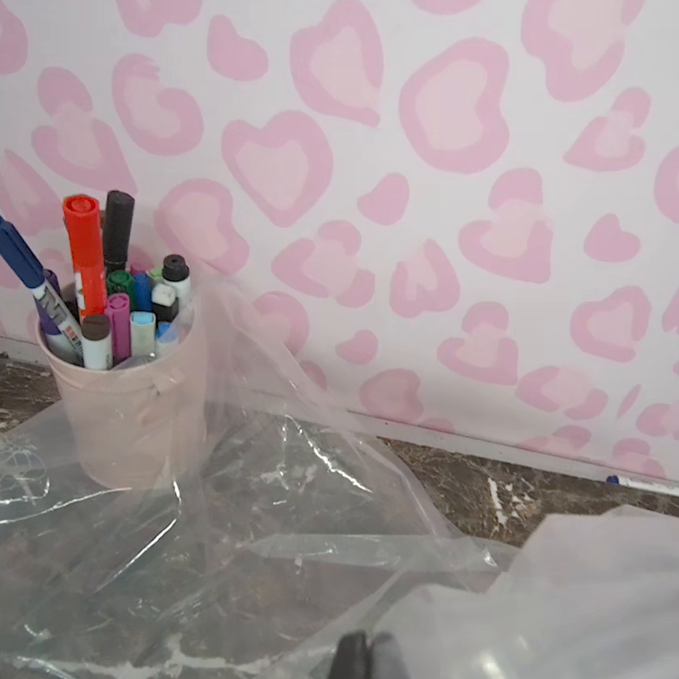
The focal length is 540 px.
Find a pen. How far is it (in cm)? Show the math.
Pixel: (82, 211)
Opposite edges: (79, 194), (91, 314)
Apparent span = sqrt((91 - 79)**2 + (314 - 194)**2) = 121 px
Real span ~ 6.3 cm
Distance = focal length * real span / apparent span = 540 * 6.3 / 121 = 28.1 cm
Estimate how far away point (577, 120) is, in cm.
32.6
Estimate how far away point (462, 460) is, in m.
0.455
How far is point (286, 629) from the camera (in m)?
0.342
